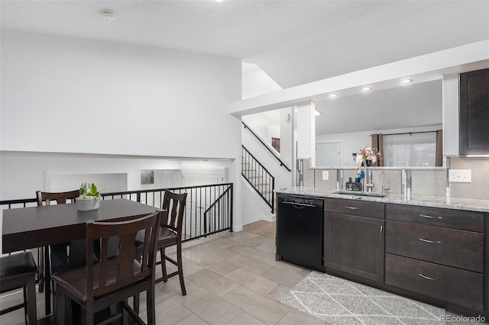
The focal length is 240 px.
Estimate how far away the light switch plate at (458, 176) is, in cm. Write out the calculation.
Endpoints: (448, 176), (471, 176)
Real size: about 24.2 cm
Size in pixels = 471 - 448 = 23 px
Depth = focal length * real size / size in pixels = 240 * 24.2 / 23 = 252.5 cm
